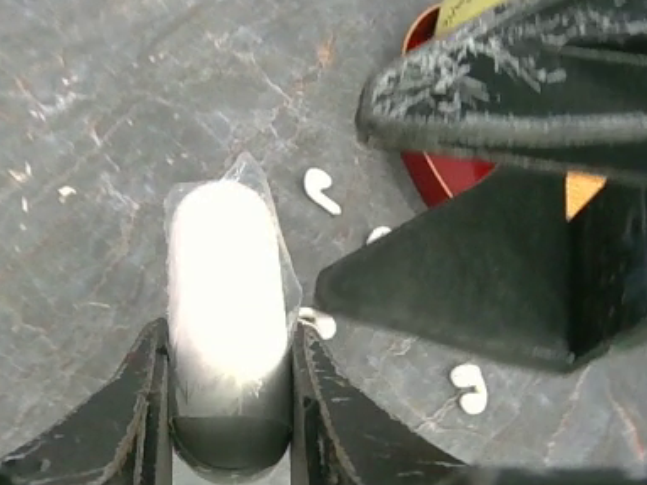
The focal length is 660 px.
1. I need to know which of pixel <48, 127> and pixel <634, 97> is farther from the camera.
Pixel <48, 127>
2. What depth would a depth sensor at the camera report for pixel <355, 213>? A rough figure will do.
422 millimeters
3. What distance is pixel <137, 176> from the camera at? A rough figure will do.
358 millimeters
4. What's the distance from my viewpoint to pixel <489, 151>? A rough figure will do.
118 millimeters
5. What is the depth value of pixel <360, 279>? A rough figure will do.
201 millimeters
6. Please compute the straight-line distance between pixel <355, 213> and pixel <169, 183>. A rough figure will do.
120 millimeters
